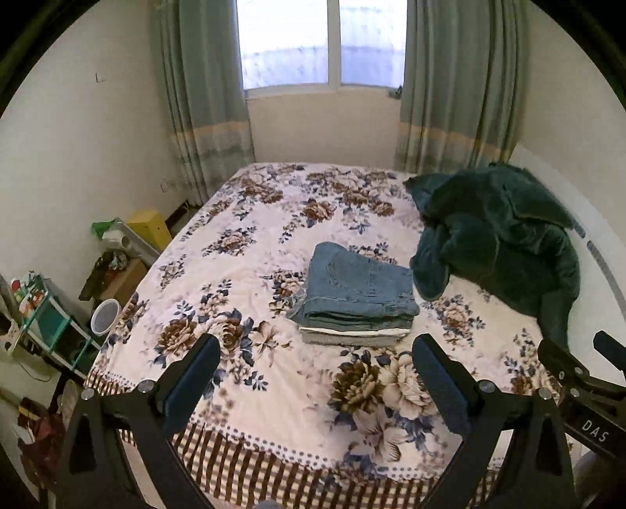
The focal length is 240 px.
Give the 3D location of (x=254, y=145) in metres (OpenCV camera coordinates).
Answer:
(-0.489, -0.991, 1.737)

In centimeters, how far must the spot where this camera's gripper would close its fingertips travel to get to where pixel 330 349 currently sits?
54.6

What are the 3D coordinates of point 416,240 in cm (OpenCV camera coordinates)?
(43.7, -11.1, 95.5)

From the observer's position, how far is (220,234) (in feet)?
3.360

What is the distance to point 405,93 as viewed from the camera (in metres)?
1.173

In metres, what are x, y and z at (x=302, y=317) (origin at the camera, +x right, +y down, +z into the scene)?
(-0.029, 0.124, 0.565)

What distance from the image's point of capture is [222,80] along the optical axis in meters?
1.314

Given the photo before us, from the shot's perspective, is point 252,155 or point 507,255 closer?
point 507,255

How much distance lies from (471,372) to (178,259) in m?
1.184

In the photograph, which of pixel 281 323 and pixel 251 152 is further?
pixel 251 152

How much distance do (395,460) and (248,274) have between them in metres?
0.749

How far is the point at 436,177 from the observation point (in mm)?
1071

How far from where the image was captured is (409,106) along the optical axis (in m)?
1.217

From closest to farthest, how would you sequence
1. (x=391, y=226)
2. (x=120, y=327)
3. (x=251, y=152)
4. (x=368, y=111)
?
1. (x=120, y=327)
2. (x=391, y=226)
3. (x=368, y=111)
4. (x=251, y=152)

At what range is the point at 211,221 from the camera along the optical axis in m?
1.130

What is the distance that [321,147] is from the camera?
1647 millimetres

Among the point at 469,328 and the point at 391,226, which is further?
the point at 391,226

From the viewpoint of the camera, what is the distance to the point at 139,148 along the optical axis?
1405 millimetres

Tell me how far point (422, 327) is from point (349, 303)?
0.997ft

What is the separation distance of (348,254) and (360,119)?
4.252 ft

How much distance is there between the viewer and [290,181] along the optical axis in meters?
1.358

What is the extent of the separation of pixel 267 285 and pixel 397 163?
1.324 metres

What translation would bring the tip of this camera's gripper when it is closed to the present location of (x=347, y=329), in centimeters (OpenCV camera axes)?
(8.4, 12.6, 45.2)

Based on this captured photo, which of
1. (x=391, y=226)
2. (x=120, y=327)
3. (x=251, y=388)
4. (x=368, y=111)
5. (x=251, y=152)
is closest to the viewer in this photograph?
(x=251, y=388)

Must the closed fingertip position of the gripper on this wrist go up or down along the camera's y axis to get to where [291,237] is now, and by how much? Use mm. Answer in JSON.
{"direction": "up", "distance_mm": 155}

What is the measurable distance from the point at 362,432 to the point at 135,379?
68.7 centimetres

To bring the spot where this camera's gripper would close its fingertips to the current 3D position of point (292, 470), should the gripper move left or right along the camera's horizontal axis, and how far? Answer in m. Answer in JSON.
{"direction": "left", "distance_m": 0.050}
